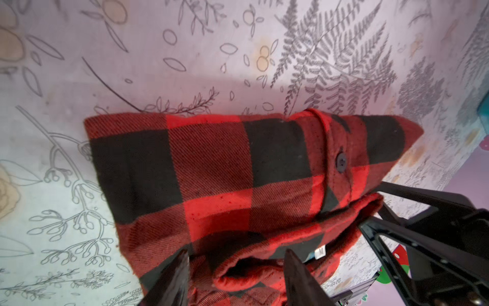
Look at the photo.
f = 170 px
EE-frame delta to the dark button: 0.072 m right / 0.037 m up / 0.042 m forward
